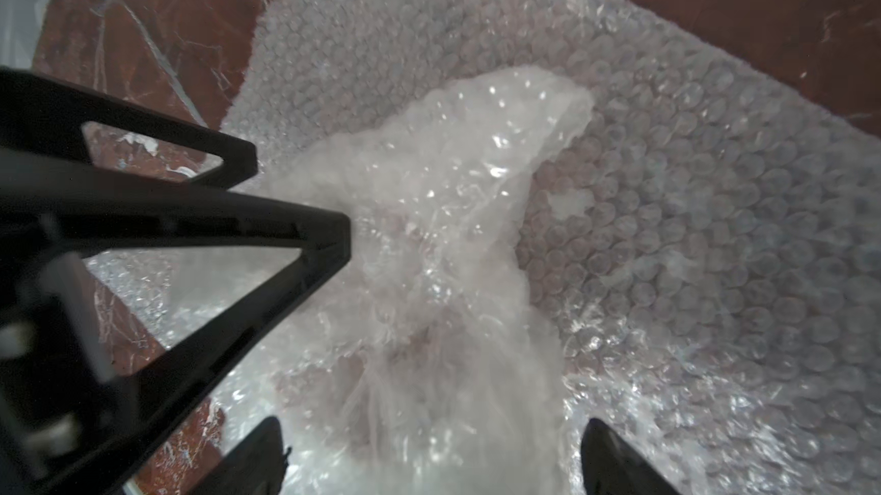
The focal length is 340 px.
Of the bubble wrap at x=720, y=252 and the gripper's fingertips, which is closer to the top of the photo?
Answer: The bubble wrap at x=720, y=252
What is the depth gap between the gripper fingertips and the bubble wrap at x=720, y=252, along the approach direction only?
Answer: 6.8cm
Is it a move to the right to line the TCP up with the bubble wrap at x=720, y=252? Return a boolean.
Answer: True
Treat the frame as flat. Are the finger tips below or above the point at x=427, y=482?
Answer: Above
